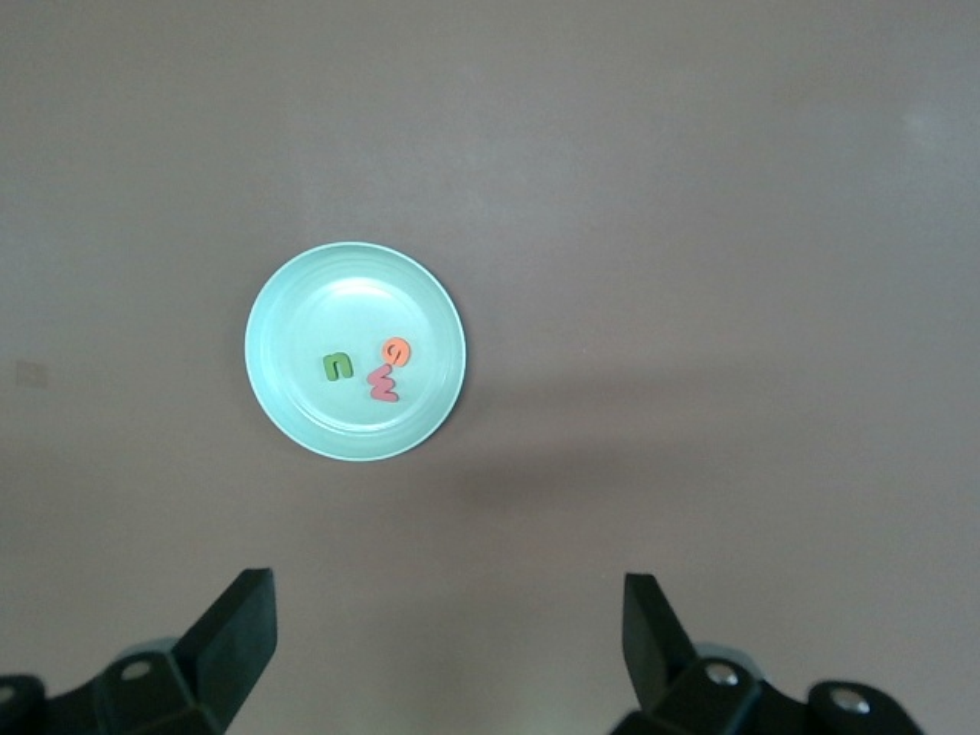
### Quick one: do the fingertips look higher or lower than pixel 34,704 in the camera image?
higher

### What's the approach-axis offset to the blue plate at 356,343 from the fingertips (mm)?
396 mm

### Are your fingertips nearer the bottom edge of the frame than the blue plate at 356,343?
yes

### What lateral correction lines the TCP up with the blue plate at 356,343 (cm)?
11.4 cm left

